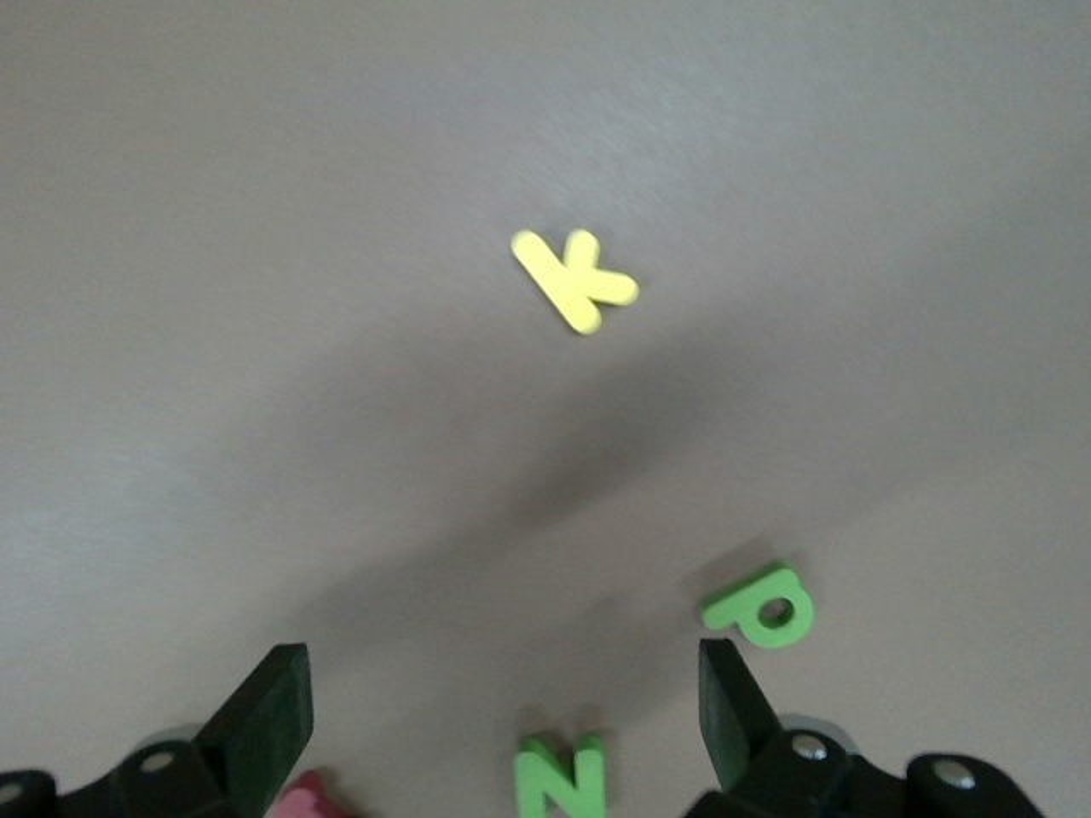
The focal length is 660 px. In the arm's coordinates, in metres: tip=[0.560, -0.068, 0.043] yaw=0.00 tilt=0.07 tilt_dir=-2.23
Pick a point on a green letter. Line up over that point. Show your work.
Green letter: pixel (577, 793)
Going straight down, the gripper lands at: (519, 572)
Gap right in the picture ~ 0.018 m
Gap up in the picture ~ -0.077 m
Picture right, in the arm's axes = (cos(yaw), sin(yaw)) = (cos(0.00), sin(0.00)) = (1.000, 0.000)
Picture up, in the arm's axes = (-sin(yaw), cos(yaw)) = (0.000, 1.000)
Move = gap right * picture right + gap up * picture up = 0.018 * (1.000, 0.000) + (-0.077) * (0.000, 1.000) = (0.018, -0.077) m
Target = tip + move = (0.560, -0.068) + (0.018, -0.077) = (0.578, -0.145) m
Distance to move = sqrt(0.018**2 + (-0.077)**2) = 0.079 m
Lined up before the move (within 0.02 m)? 0.079 >= 0.02, so no
